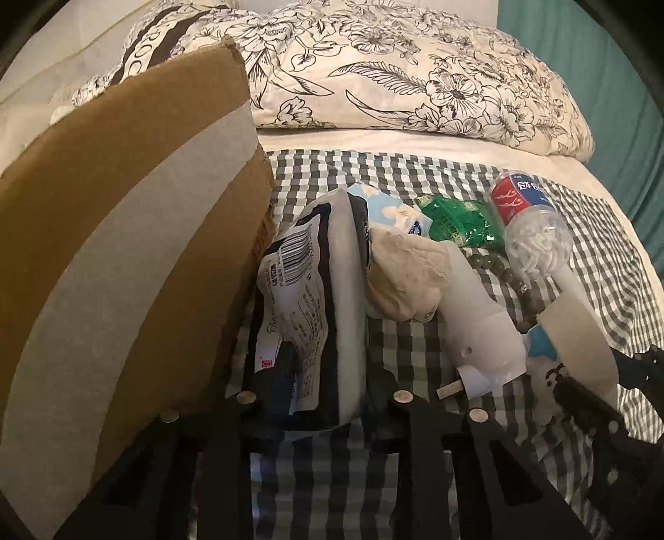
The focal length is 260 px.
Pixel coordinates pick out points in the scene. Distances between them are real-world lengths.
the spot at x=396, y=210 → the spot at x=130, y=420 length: 20 cm.
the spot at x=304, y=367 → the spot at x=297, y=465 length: 6 cm.
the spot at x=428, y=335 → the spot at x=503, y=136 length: 39 cm.
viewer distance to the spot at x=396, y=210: 18 cm.
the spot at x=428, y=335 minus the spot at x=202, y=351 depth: 6 cm.
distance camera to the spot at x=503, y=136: 29 cm.
